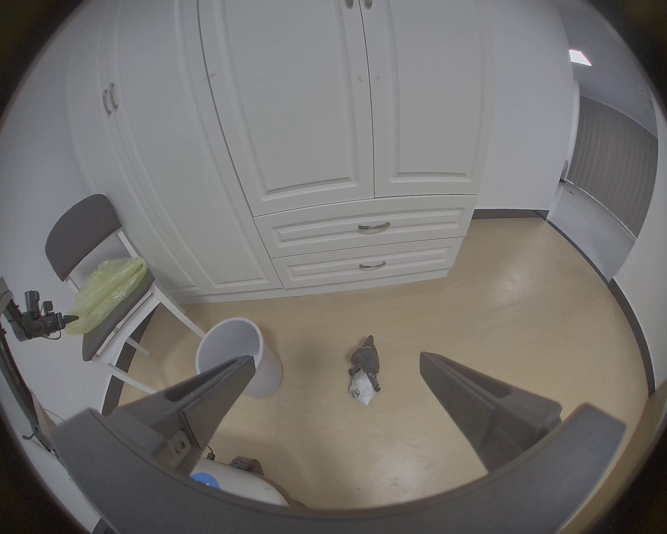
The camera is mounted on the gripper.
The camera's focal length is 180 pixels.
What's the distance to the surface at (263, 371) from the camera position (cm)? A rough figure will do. Depth: 45 centimeters.
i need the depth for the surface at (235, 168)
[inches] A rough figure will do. I'd say 18 inches.
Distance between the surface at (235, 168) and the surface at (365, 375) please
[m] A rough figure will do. Estimated: 0.74 meters.
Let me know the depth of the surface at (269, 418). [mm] 484 millimeters or so.
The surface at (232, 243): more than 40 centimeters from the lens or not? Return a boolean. True
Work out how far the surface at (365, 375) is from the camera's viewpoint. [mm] It's about 512 millimeters away.
